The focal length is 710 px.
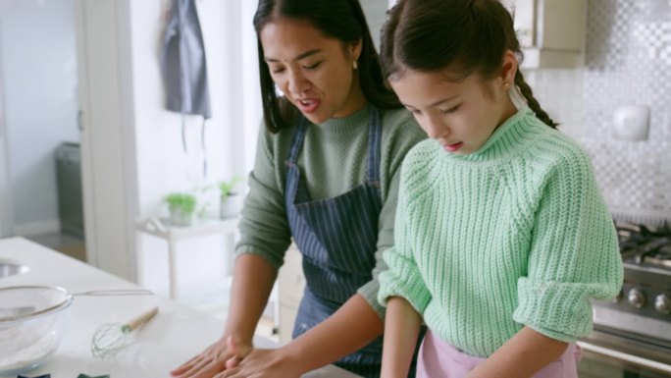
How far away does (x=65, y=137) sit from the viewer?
610 centimetres

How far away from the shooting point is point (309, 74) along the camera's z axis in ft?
3.92

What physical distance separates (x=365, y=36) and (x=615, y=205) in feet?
5.17

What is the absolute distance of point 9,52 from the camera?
18.5 ft

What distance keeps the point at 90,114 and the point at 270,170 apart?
3.10m

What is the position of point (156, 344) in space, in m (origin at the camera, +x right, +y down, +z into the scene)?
(-0.34, 0.29, 1.34)

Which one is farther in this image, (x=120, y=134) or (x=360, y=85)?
(x=120, y=134)

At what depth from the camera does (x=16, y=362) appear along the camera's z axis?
1.20 m

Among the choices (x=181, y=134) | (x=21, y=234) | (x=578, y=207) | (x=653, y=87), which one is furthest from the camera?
(x=21, y=234)

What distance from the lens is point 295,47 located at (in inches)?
46.2

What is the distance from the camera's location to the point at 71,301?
1.28 metres

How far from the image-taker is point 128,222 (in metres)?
4.12

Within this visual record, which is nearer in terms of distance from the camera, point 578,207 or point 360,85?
point 578,207

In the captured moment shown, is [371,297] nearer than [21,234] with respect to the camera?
Yes

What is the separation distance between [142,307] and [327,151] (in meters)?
0.56

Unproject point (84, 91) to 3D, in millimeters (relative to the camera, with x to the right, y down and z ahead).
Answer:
(-1497, -580, 4219)

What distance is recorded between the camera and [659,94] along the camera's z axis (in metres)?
2.35

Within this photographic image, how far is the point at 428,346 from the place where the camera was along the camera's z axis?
113cm

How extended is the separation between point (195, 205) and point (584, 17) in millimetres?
2153

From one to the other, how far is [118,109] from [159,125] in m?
0.28

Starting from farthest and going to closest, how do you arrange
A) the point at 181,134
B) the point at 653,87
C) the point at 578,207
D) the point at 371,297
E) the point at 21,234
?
the point at 21,234
the point at 181,134
the point at 653,87
the point at 371,297
the point at 578,207

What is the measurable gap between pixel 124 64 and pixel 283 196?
9.11ft

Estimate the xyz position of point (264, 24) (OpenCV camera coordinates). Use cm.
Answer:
(-12, -28, 121)
